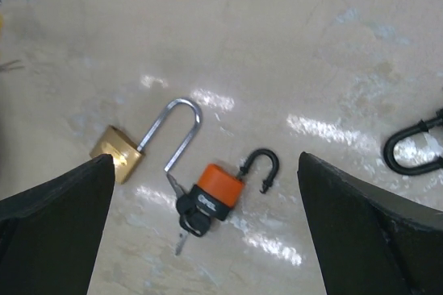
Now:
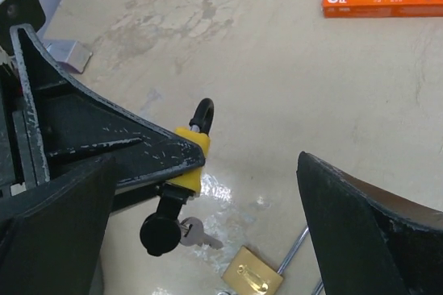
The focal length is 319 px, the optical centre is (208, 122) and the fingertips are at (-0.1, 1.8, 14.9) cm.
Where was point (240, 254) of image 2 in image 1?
[106, 132]
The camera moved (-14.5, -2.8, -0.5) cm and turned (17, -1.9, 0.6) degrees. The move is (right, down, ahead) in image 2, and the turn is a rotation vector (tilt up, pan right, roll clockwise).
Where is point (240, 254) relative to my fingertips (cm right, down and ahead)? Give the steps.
In image 1: (106, 132)
Lens distortion: small
Without the rotation = (106, 132) rotated by (-17, 1.9, -0.6) degrees = (113, 231)
Parallax in x = 113 − 240 = -127 px
Pixels from centre = 113 − 208 = -95 px
Depth = (focal length × move right − pixels from centre × move ahead) / parallax = (319 × (-14.5) − (-95) × (-0.5)) / (-127) = (-4625.5 − 47.5) / (-127) = -4673 / (-127) = 36.8 cm
Right of the camera ≈ 3.8 cm
Down from the camera ≈ 15.4 cm
Offset = (right, down, depth) − fingertips = (3.8, 15.4, 36.8) − (-0.1, 1.8, 14.9) = (3.9, 13.6, 21.9) cm
Between the fingers? no
